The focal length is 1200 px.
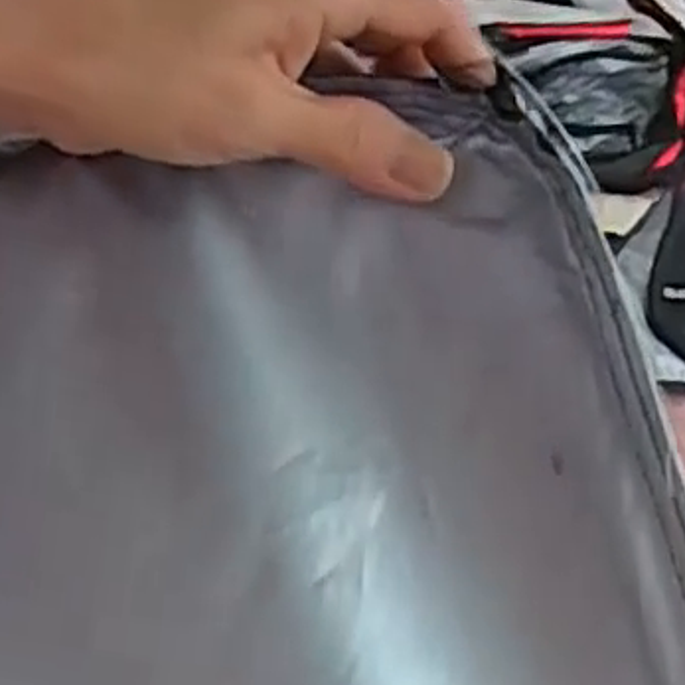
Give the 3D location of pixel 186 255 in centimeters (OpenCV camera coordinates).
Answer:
(-4.2, -2.3, 32.0)

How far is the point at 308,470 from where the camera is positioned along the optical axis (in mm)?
308

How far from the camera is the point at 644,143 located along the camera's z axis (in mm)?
1412

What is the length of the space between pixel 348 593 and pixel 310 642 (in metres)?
0.014

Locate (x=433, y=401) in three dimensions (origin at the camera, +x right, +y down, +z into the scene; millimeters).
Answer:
(23, 15, 310)

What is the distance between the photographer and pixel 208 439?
311 mm

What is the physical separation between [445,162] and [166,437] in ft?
0.330

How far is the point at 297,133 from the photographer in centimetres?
30.4

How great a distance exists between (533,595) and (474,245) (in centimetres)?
9.0

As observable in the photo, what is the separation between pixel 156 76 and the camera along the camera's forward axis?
0.286 metres

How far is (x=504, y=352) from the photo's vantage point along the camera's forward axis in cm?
30.9

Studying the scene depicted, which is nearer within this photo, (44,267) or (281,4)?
(281,4)

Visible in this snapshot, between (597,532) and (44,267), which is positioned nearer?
(597,532)

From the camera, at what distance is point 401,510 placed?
0.999ft

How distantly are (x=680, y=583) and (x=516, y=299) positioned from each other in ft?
0.261

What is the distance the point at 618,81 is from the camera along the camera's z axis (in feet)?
4.574

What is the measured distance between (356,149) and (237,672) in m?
0.133

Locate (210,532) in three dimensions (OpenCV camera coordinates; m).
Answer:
(-0.033, 0.047, 0.305)

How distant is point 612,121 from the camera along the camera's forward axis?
140.3cm

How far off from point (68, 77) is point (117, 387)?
3.21 inches
